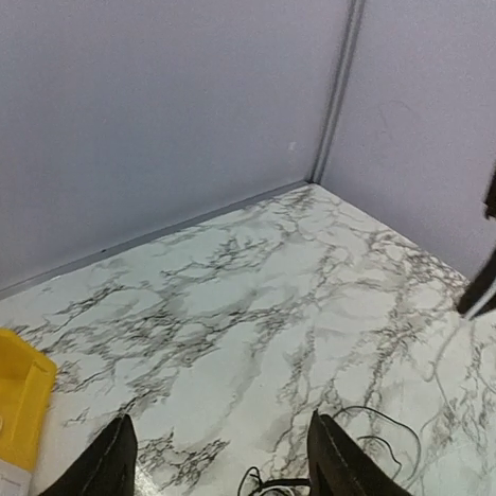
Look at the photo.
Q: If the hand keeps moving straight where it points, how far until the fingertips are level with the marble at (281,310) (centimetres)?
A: 33.8
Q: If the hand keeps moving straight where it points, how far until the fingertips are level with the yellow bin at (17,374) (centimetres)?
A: 18.1
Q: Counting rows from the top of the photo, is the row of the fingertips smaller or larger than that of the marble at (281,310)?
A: larger
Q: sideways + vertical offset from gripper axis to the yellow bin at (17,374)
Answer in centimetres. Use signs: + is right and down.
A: -22.0, 17.5
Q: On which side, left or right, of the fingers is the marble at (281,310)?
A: right
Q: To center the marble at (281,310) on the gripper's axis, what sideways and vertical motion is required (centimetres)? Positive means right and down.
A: 8.4, 18.8
